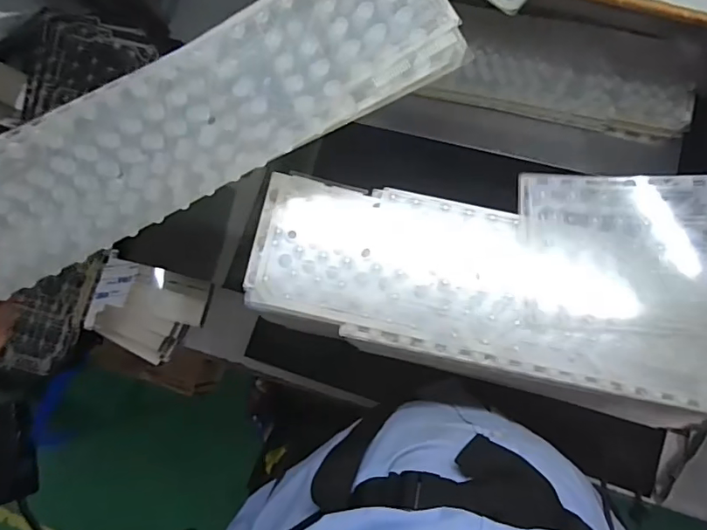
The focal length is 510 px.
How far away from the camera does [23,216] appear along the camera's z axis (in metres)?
0.396

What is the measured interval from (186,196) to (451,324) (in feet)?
0.693

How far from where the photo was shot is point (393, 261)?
15.85 inches

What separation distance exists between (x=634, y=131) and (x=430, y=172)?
0.838 feet

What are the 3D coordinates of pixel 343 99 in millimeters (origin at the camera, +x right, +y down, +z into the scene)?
(-5, -104, 327)

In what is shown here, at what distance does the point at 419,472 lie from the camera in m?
0.351

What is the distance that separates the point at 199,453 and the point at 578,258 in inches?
47.55

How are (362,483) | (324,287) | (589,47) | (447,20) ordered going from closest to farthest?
(447,20), (362,483), (324,287), (589,47)

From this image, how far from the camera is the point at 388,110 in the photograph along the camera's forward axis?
64.5cm

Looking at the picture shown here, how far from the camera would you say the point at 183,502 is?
1278 mm

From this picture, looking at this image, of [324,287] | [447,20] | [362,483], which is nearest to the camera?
[447,20]

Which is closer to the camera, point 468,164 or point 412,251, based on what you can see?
point 412,251

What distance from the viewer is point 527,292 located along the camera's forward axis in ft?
1.265

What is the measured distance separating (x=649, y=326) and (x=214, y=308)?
1.557 ft

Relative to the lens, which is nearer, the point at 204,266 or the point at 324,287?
the point at 324,287

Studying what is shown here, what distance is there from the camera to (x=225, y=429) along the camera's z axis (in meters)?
1.376

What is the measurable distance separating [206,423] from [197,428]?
0.086 ft

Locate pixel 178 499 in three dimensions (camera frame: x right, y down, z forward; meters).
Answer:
(-0.429, 0.583, 1.275)

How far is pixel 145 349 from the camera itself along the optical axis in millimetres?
579

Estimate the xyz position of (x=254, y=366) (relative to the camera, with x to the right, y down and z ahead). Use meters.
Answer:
(-0.118, 0.125, 0.626)

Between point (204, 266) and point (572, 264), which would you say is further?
point (204, 266)

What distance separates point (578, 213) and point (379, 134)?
0.324m

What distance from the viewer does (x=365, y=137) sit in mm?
652
